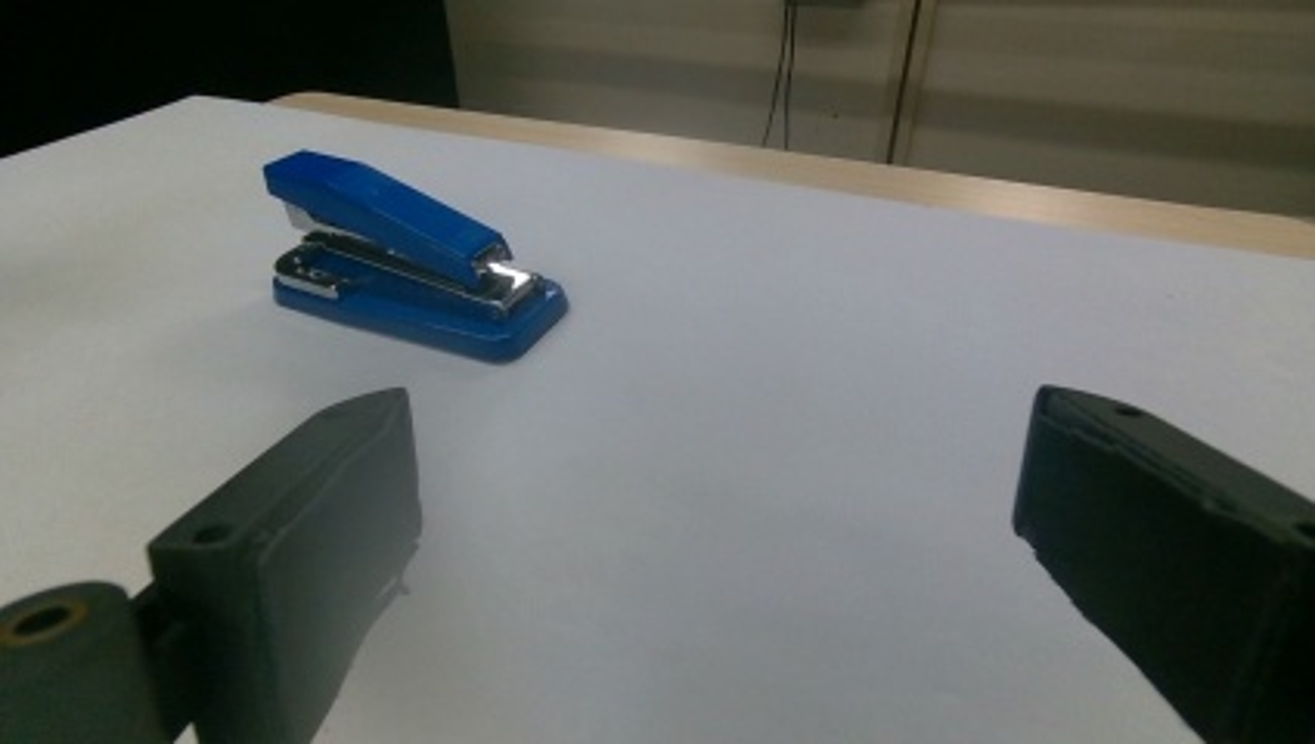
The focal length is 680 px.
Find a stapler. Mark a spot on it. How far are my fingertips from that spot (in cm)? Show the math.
Where the fingertips would meet: pixel (709, 410), depth ≈ 11.2 cm
Stapler: pixel (398, 271), depth ≈ 27.5 cm
Forward = object depth − fingertip depth = 27.5 − 11.2 = 16.3 cm
Right of the fingertips ≈ -11.4 cm
Down from the fingertips ≈ -4.7 cm
Distance = √(forward² + right² + down²) = √(16.3² + (-11.4)² + (-4.7)²) = 20.4 cm
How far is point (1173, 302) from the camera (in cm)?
27.3
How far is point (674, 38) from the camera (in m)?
1.42
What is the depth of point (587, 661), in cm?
16.5
